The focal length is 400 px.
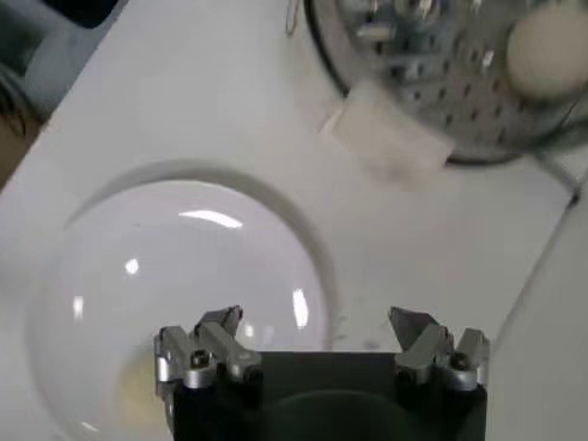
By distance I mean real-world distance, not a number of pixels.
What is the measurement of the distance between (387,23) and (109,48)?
293mm

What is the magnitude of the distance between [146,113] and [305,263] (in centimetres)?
24.0

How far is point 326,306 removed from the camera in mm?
469

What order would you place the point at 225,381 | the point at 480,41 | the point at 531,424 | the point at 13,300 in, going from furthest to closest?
the point at 531,424
the point at 13,300
the point at 480,41
the point at 225,381

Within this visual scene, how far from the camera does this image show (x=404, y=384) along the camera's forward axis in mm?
146

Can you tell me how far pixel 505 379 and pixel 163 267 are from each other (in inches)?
17.08

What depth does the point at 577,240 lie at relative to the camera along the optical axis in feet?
1.66

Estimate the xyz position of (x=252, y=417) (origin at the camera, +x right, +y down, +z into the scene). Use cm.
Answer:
(-1.4, 6.4, 12.7)

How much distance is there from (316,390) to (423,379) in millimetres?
40

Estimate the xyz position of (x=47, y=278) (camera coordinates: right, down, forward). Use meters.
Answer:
(-0.256, 0.060, 0.411)

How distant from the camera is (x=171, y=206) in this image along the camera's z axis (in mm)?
428

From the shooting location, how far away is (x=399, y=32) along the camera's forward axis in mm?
327

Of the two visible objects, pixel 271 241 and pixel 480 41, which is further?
pixel 271 241

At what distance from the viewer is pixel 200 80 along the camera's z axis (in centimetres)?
44.1

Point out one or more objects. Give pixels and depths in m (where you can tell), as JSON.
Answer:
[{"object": "plate", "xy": [185, 276], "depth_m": 0.437}, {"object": "steamer", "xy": [485, 121]}]

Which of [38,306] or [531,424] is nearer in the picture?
[38,306]

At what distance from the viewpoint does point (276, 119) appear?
455mm

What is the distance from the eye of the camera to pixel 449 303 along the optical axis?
0.49 meters
